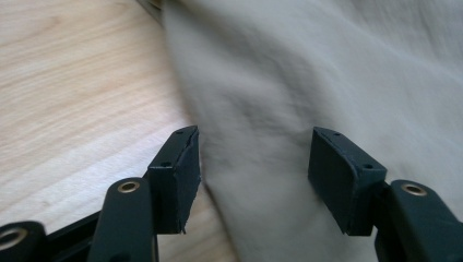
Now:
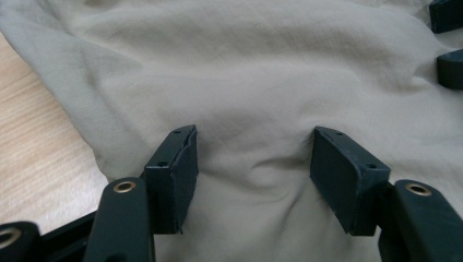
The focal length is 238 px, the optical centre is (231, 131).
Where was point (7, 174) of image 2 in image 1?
[85, 97]
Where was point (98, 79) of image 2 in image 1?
[165, 33]
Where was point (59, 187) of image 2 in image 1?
[126, 113]
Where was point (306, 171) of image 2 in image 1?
moved
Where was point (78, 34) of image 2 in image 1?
out of view
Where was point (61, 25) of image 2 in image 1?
out of view
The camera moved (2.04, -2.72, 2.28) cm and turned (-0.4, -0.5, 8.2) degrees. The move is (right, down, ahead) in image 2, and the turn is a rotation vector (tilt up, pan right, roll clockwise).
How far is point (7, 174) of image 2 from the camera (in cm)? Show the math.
In image 1: (85, 97)
Lens distortion: small
Without the rotation = (85, 97) rotated by (0.4, 0.5, -8.2) degrees = (84, 116)
Parallax in x = 84 − 7 = 77 px
Pixels from centre = 84 − 231 = -147 px
Depth = (focal length × move right − pixels from centre × move ahead) ÷ parallax = (238 × 2.04 − (-147) × 2.28) ÷ 77 = (485.52 − (-335.16)) ÷ 77 = 820.68 ÷ 77 = 10.7 cm
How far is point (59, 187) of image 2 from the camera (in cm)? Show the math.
In image 1: (126, 113)
Lens distortion: small
Without the rotation = (126, 113) rotated by (0.4, 0.5, -8.2) degrees = (127, 126)
Parallax in x = 127 − 59 = 68 px
Pixels from centre = 127 − 231 = -104 px
Depth = (focal length × move right − pixels from centre × move ahead) ÷ parallax = (238 × 2.04 − (-104) × 2.28) ÷ 68 = (485.52 − (-237.12)) ÷ 68 = 722.64 ÷ 68 = 10.6 cm
